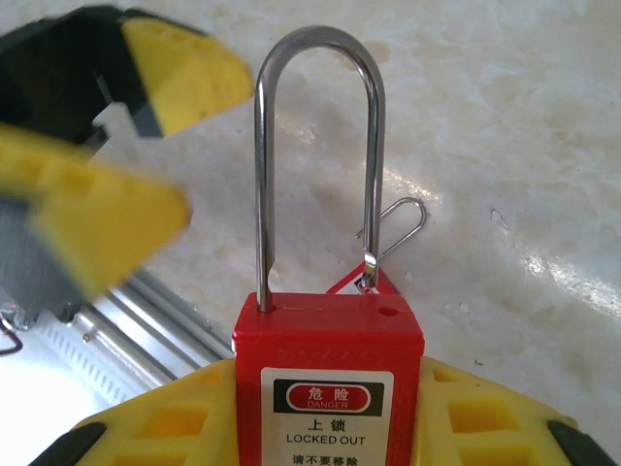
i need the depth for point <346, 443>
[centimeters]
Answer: I'd say 5.8 cm.
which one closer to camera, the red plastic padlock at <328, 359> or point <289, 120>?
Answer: It's the red plastic padlock at <328, 359>.
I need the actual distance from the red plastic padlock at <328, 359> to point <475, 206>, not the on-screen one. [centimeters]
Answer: roughly 24.3 cm
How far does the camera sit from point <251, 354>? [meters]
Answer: I'd estimate 0.076 m.
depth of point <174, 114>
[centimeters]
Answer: Depth: 20.2 cm.
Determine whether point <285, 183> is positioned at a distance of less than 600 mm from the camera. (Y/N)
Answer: Y
